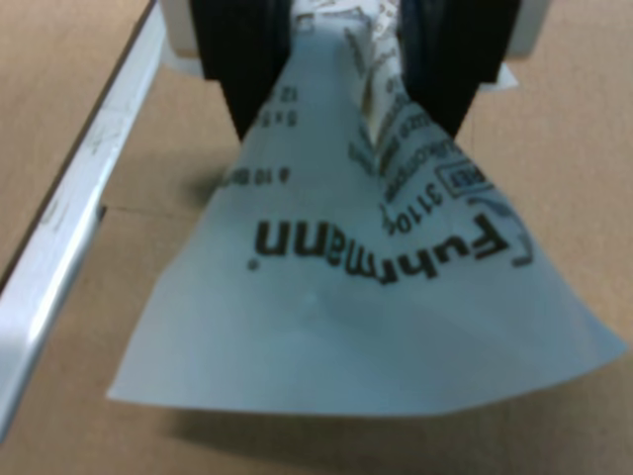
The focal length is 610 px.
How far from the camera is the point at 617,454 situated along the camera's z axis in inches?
3.76

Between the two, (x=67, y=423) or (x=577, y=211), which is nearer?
(x=67, y=423)

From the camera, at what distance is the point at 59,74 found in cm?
14.2

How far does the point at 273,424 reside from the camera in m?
0.096

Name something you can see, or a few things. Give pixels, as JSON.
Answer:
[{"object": "cotton packet", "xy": [376, 297]}]

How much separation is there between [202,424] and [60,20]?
0.112 metres

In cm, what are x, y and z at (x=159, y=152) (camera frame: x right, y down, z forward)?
(-3.4, -1.8, 12.9)

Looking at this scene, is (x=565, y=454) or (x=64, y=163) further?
(x=64, y=163)

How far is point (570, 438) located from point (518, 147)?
65mm

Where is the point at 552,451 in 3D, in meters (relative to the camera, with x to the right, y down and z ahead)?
(0.036, 0.033, 0.095)

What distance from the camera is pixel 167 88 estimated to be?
0.463 ft

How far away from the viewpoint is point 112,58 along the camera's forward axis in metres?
0.146

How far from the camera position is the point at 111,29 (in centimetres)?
15.3

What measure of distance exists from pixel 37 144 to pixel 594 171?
118 mm

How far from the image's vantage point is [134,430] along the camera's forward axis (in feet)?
0.310

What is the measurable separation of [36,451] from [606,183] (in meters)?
0.118

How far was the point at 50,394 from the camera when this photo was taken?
98 mm

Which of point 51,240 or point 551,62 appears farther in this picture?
point 551,62
